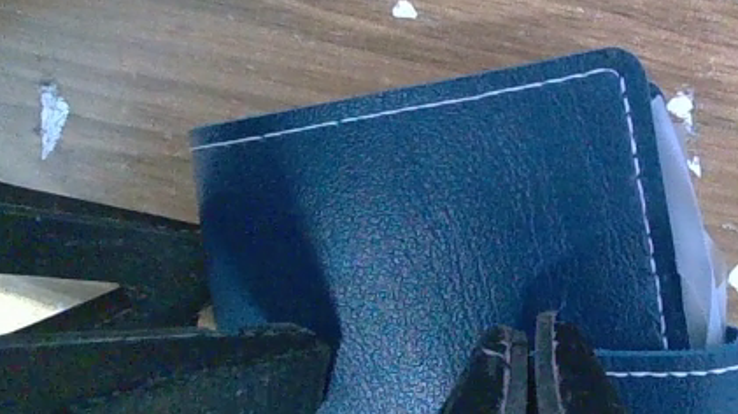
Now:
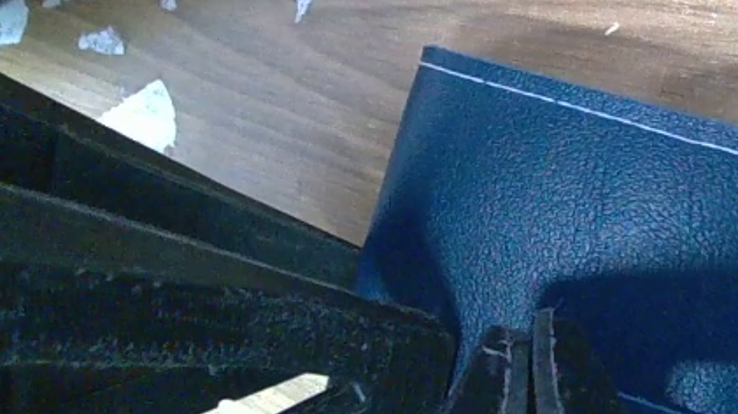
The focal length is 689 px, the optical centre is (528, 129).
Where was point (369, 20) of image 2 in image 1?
[137, 167]
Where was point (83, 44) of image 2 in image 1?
out of view
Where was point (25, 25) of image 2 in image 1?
out of view
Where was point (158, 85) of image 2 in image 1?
out of view
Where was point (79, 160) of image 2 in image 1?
out of view
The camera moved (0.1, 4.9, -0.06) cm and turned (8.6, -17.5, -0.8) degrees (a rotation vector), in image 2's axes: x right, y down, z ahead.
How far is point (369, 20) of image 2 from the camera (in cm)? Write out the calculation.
In image 1: (137, 167)
Lens distortion: small
Corrected for the turn = (137, 167) rotated by (-8.6, 17.5, 0.8) degrees = (375, 259)
Disparity in y = 259 - 20 = 239 px
Pixels from centre = 259 - 129 = 130 px
Depth = (focal length × move down - pixels from centre × move ahead) / disparity = (689 × 4.9 - 130 × (-0.06)) / 239 = (3376.1 - (-7.8)) / 239 = 3383.9 / 239 = 14.2 cm
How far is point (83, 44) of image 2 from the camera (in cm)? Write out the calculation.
In image 1: out of view, so can't triangulate
Estimated depth ≈ 18.1 cm
